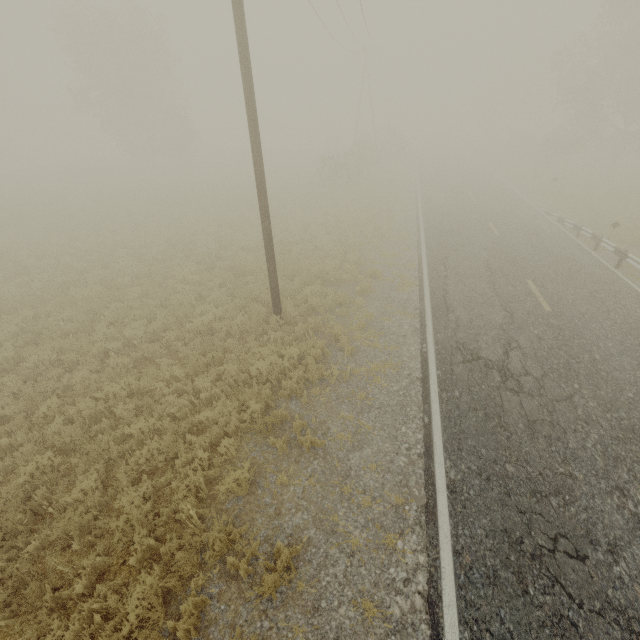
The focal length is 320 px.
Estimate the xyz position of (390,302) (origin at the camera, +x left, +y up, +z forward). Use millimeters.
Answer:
(-2489, 618, 11297)

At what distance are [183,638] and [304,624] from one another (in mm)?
1546

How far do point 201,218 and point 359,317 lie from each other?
1395cm

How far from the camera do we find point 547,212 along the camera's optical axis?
19406 mm

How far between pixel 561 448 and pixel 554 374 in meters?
2.26

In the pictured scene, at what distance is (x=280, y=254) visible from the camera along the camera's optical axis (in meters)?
15.6

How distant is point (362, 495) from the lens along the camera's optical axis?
5664mm

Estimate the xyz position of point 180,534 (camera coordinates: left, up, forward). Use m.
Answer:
(2.34, -3.61, 5.38)

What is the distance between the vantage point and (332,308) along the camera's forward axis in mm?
10852

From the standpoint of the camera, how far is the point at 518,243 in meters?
15.1

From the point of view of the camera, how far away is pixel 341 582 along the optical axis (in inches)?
182

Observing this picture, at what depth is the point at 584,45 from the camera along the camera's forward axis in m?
28.9

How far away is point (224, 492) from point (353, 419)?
291 cm

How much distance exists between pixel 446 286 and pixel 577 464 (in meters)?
7.12

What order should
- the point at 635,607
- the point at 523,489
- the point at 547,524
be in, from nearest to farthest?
the point at 635,607, the point at 547,524, the point at 523,489

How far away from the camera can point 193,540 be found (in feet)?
17.3

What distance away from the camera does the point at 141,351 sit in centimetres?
890

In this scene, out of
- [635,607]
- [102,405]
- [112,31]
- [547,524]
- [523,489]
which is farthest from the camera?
[112,31]

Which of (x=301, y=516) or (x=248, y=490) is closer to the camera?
(x=301, y=516)

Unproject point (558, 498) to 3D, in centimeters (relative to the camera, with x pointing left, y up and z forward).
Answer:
(-394, -295, 529)

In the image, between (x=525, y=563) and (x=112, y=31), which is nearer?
(x=525, y=563)

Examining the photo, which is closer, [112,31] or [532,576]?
[532,576]
